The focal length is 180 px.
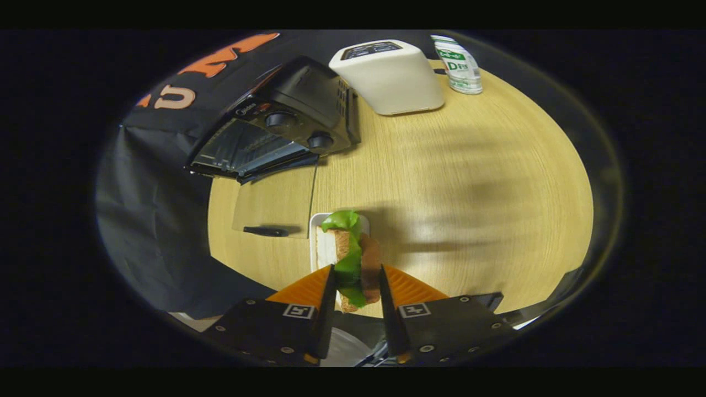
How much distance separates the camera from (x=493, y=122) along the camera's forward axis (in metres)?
0.180

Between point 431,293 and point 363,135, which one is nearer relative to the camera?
point 431,293

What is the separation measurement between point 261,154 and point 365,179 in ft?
0.920

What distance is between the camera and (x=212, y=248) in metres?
0.628

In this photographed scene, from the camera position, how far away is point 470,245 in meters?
0.199

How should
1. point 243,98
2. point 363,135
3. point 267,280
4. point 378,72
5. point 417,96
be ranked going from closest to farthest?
point 243,98, point 378,72, point 417,96, point 363,135, point 267,280

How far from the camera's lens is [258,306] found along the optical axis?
0.069 meters

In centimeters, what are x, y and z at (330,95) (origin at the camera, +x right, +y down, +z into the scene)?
(-4.1, -18.4, 21.5)

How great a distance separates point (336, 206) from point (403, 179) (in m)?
0.119

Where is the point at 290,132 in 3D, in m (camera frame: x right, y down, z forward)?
(-0.084, -0.106, 0.198)

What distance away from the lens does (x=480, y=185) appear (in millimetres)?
196

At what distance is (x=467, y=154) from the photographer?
0.204 m

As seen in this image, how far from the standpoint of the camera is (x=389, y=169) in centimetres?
25.6

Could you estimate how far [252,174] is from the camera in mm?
400

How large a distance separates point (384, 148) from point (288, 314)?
0.263 meters

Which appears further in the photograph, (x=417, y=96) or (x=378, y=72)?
(x=417, y=96)

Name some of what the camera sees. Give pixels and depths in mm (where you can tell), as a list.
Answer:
- black handle (267, 231): 318 mm
- round wooden table (469, 182): 203 mm
- white toaster (389, 77): 165 mm
- black toaster oven (287, 121): 167 mm
- green-and-white container (459, 65)
- small white plate (315, 245)

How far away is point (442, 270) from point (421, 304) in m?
0.168
